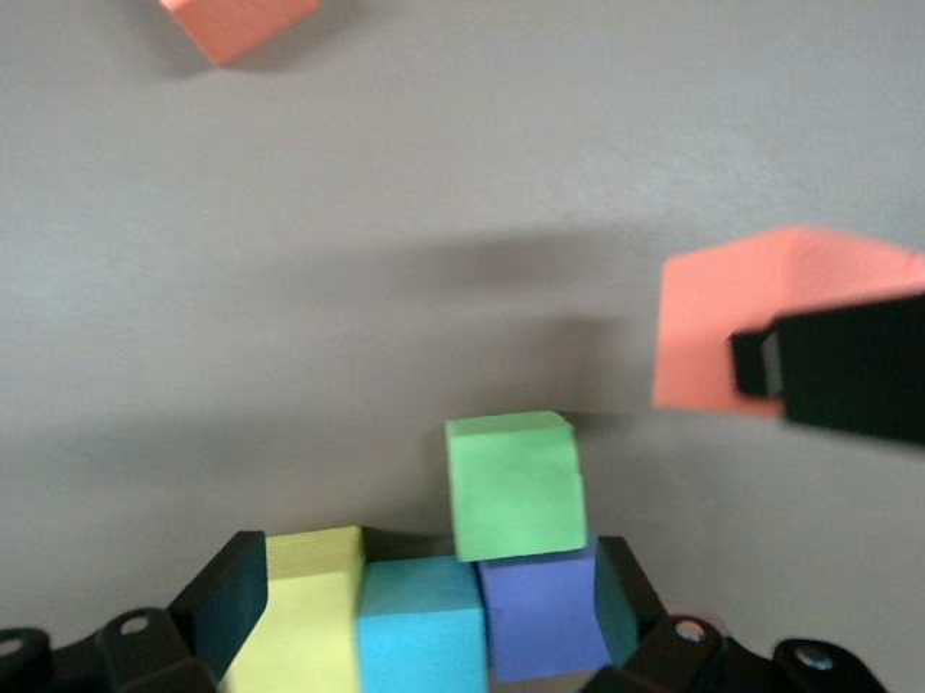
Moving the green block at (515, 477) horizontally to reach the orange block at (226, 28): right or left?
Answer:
left
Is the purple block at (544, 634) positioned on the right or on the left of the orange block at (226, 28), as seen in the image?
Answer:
right
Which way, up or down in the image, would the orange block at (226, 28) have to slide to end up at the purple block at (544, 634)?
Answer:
down
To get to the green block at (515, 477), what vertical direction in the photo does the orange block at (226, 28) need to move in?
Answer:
down
